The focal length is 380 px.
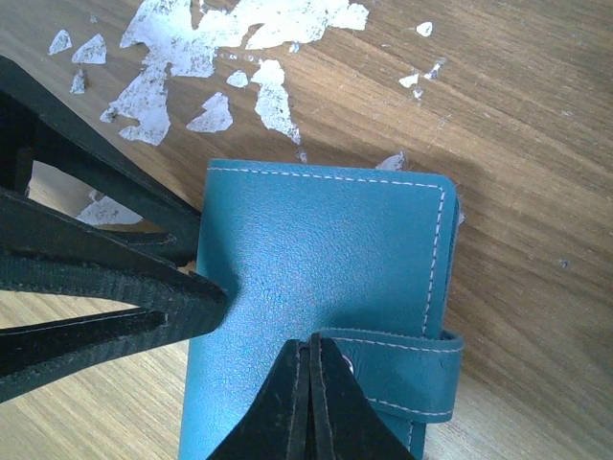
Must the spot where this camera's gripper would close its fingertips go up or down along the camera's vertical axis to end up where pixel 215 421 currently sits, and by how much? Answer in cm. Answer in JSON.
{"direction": "down", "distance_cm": 2.4}

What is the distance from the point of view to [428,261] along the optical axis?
0.094 m

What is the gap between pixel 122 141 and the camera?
145 mm

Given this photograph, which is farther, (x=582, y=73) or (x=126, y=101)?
(x=126, y=101)

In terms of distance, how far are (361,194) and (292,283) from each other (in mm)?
31

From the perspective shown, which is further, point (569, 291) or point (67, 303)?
point (67, 303)

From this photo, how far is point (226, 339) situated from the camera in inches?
4.34

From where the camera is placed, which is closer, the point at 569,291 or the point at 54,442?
the point at 569,291

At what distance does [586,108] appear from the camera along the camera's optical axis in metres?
0.102

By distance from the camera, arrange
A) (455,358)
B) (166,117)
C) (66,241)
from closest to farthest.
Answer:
(66,241) → (455,358) → (166,117)

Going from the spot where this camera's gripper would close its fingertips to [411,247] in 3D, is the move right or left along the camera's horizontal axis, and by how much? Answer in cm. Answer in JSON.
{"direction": "right", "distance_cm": 2.6}

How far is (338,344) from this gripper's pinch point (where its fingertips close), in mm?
9

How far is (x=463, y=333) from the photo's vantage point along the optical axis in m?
0.111

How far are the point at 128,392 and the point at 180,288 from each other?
81mm

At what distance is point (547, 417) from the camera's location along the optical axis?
0.346 feet

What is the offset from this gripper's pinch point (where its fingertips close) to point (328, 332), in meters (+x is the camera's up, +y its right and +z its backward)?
(0.006, 0.005, -0.004)

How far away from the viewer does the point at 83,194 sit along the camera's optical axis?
0.151m

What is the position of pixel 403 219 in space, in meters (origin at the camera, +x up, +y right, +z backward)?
(0.003, 0.024, -0.096)

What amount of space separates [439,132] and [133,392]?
0.146 meters

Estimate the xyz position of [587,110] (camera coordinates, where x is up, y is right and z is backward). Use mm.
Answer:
(33, 77, -102)

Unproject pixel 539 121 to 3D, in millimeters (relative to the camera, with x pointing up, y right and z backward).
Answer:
(31, 66, -105)

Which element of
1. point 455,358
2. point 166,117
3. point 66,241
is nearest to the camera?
point 66,241

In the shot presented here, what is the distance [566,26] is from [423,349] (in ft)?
0.317

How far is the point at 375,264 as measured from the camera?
0.320ft

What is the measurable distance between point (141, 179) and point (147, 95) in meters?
0.049

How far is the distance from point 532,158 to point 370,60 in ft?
0.185

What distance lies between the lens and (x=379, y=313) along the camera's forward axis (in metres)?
0.098
